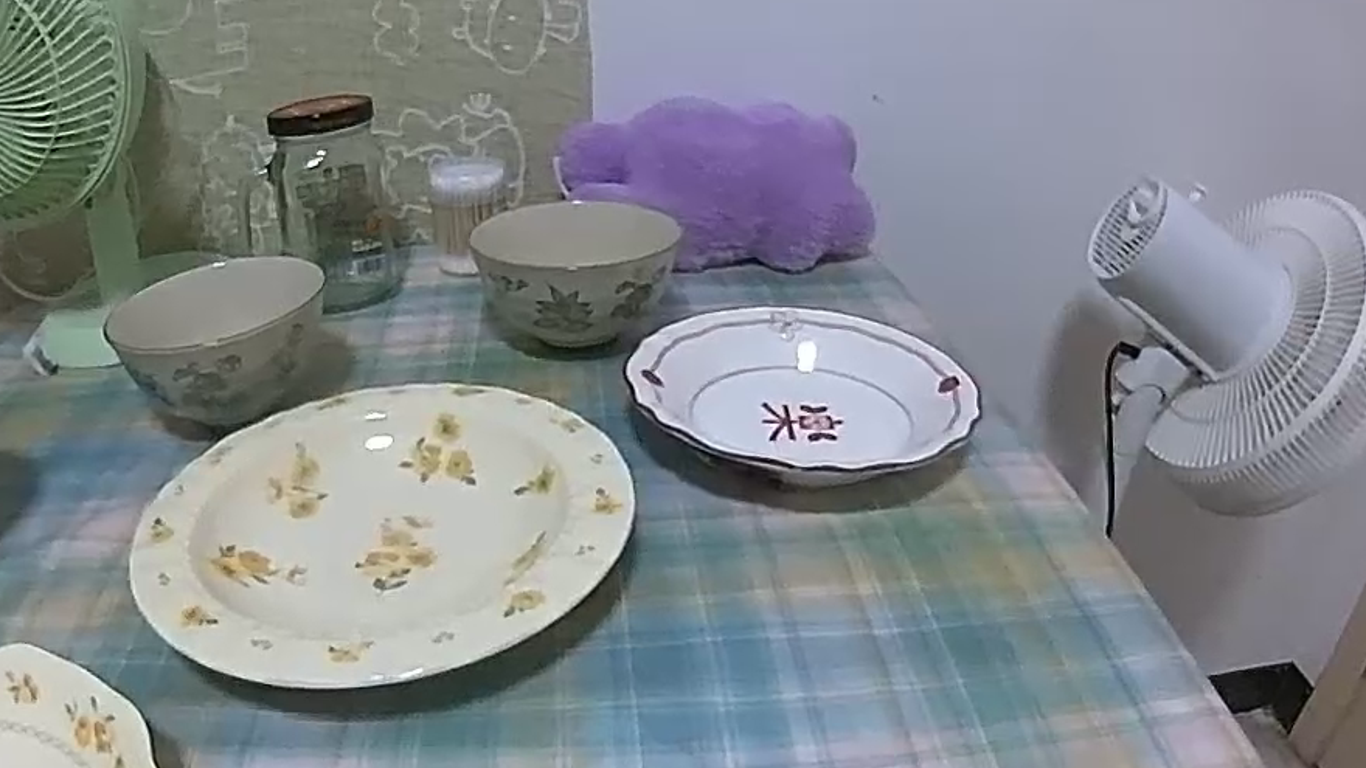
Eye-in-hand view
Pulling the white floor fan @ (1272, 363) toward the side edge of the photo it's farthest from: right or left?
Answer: Left.
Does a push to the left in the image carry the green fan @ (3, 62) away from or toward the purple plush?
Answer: Away from.
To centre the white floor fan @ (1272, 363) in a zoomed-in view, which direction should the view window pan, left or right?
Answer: Right.
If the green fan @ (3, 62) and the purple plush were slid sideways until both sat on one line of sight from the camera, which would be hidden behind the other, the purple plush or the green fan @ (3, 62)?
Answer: The purple plush.
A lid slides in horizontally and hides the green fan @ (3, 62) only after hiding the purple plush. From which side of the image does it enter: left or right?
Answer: Right.
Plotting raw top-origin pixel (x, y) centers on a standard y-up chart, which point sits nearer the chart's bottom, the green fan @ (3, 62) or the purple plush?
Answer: The green fan.
